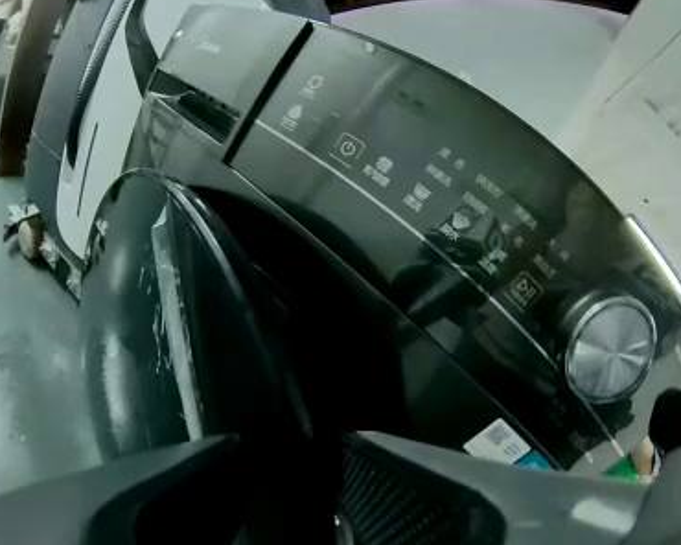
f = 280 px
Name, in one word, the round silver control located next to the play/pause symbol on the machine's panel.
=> Knob
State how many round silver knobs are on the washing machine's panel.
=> One knob
How far back from the lens is the spot at x=431, y=317?
=> 0.166 m
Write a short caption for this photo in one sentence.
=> A robot gripper reaches toward the front of a dark washing machine with its door open.
how far away is the control panel at pixel x=431, y=173 from the camera in this shot
=> 0.157 m
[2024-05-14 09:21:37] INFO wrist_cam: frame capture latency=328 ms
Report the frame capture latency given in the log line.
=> 328 ms
